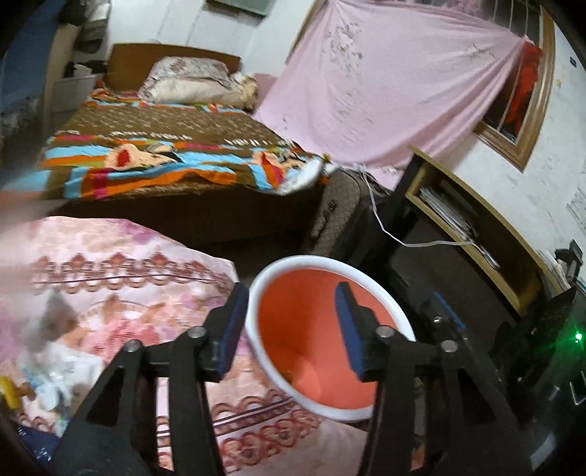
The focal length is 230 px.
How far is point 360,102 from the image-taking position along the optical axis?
104.4 cm

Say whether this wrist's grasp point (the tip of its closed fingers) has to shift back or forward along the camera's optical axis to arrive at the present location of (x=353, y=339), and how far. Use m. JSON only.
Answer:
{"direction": "back", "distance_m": 0.050}

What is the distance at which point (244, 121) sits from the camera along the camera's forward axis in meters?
1.380

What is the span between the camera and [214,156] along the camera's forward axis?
2.534 feet

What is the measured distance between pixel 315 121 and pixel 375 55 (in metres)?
0.582

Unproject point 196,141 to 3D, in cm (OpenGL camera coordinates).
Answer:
(-40.2, 40.0, -86.5)

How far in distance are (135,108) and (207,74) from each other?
72.8 centimetres

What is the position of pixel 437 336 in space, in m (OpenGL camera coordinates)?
(0.095, -0.066, -0.110)

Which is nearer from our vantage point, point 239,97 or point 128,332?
point 128,332

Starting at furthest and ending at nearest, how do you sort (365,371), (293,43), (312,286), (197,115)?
(293,43), (197,115), (312,286), (365,371)

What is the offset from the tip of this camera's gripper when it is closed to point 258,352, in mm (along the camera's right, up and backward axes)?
(-32, -92, -84)

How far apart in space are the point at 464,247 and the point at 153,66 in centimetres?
258.3

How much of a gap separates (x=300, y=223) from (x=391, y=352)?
33.59 inches

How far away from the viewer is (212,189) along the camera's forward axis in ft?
1.940

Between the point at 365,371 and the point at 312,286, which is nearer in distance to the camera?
the point at 365,371

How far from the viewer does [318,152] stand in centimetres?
124.2

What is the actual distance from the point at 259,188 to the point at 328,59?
1157 mm

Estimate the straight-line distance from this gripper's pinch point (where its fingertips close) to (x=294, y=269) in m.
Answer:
0.230

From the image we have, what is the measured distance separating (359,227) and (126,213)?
735mm

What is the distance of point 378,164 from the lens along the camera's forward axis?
996 mm

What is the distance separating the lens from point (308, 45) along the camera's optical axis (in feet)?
4.010

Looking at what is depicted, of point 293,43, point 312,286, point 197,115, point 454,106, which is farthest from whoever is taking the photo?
point 293,43

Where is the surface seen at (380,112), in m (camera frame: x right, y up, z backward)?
(0.466, 0.617, -0.959)

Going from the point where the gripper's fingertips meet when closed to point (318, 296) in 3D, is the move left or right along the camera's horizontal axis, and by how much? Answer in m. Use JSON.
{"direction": "right", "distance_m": 0.055}

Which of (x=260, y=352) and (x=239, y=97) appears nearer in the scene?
(x=260, y=352)

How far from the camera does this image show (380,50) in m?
0.868

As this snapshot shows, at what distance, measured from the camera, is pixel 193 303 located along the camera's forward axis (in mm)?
192
